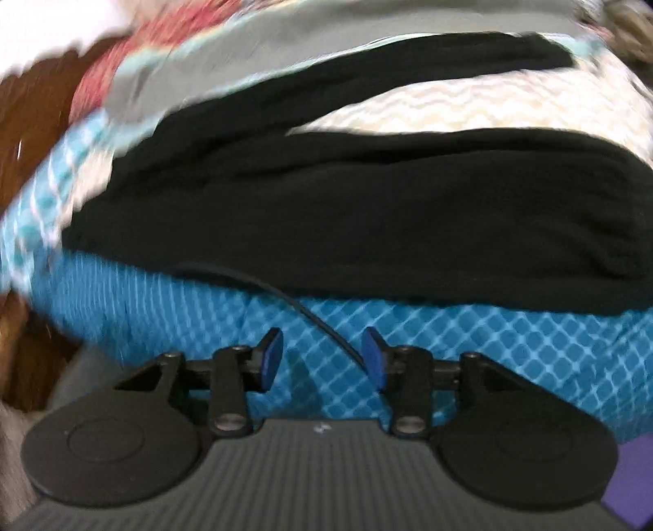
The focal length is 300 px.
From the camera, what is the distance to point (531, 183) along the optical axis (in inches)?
6.51

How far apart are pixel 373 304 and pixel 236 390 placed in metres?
0.116

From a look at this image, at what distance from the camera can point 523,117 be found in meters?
0.208

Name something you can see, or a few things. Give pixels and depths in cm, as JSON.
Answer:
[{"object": "patchwork quilt", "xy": [510, 351], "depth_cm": 12.9}]

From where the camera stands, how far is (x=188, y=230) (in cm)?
28.1

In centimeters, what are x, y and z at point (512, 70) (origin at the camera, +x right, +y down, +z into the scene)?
(23.2, -23.2, 25.7)

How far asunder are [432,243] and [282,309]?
0.104 metres

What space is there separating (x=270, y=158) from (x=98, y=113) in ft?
3.114

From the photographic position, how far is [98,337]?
0.269 meters

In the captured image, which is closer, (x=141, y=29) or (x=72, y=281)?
(x=72, y=281)

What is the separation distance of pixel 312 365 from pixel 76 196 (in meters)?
0.836

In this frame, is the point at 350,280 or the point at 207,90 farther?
the point at 207,90

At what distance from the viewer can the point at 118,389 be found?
0.213ft

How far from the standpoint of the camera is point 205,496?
0.036m

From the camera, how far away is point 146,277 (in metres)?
0.273

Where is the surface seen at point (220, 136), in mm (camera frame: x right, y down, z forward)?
(-132, -171, 371)

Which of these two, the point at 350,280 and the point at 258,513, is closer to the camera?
the point at 258,513

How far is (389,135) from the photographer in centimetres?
24.1
